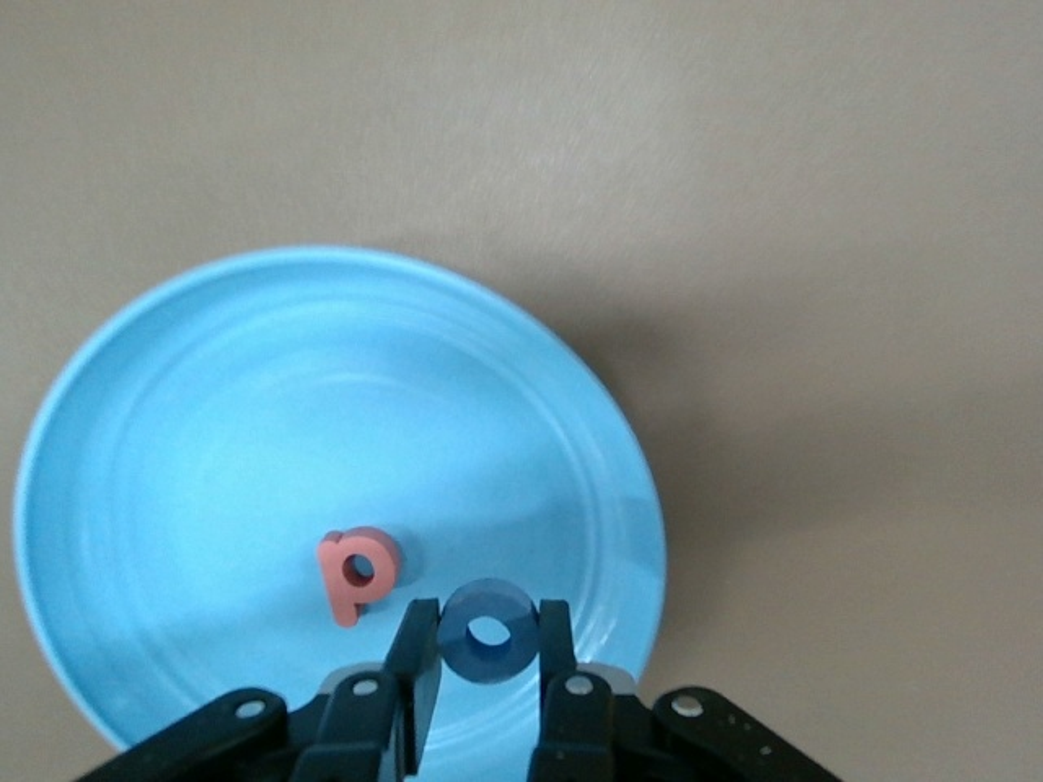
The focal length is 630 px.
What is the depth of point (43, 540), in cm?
19.2
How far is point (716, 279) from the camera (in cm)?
19.9
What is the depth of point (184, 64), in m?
0.186
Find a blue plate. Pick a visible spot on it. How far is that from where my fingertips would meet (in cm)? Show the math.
Where the fingertips would meet: at (486, 636), depth ~ 16.4 cm
Blue plate: at (290, 395), depth ~ 20.0 cm
Ahead = object depth - fingertip depth = 20.0 - 16.4 = 3.6 cm
Right of the fingertips ~ -6.5 cm
Down from the fingertips ~ -6.3 cm
Straight-line distance = sqrt(ahead**2 + right**2 + down**2) = sqrt(3.6**2 + (-6.5)**2 + (-6.3)**2) = 9.7 cm
